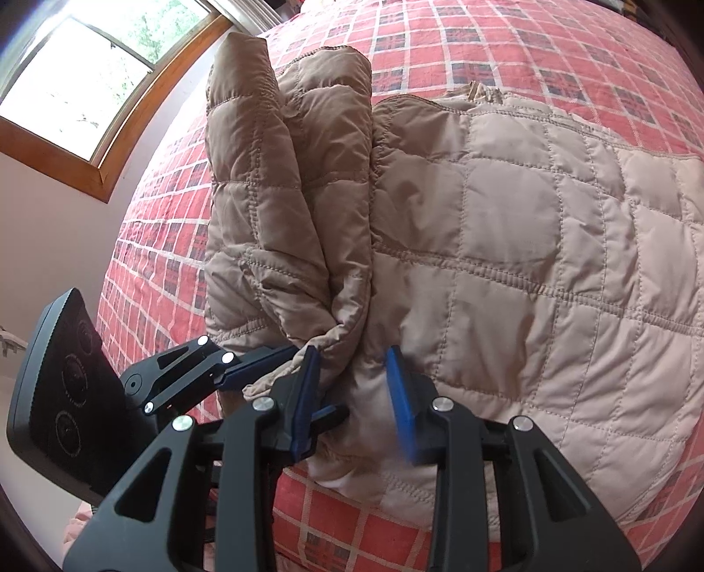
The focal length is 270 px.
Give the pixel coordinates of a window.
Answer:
(75, 84)

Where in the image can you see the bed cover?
[506, 44]

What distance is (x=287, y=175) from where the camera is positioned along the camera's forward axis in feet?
0.445

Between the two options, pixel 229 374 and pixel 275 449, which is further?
pixel 229 374

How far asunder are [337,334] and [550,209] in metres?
0.143

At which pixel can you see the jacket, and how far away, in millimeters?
(506, 264), 129 millimeters

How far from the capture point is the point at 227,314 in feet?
0.526

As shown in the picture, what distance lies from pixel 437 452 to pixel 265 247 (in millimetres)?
125

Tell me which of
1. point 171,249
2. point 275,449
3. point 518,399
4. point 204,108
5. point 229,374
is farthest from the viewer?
point 204,108

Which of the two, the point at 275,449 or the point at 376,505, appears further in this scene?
the point at 376,505

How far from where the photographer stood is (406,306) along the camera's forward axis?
0.147 meters

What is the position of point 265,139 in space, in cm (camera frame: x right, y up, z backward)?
(-4.9, 8.2, -12.7)

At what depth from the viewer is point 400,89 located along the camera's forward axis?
0.722 ft

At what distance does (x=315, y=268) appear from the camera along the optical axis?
0.147 m

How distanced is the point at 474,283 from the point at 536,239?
46mm

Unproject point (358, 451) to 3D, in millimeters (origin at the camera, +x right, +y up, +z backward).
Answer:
(3, -97, -137)

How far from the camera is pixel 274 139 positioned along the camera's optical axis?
0.422 feet

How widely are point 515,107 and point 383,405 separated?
22.9cm

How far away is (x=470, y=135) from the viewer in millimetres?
154

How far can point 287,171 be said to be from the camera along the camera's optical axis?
0.135 metres
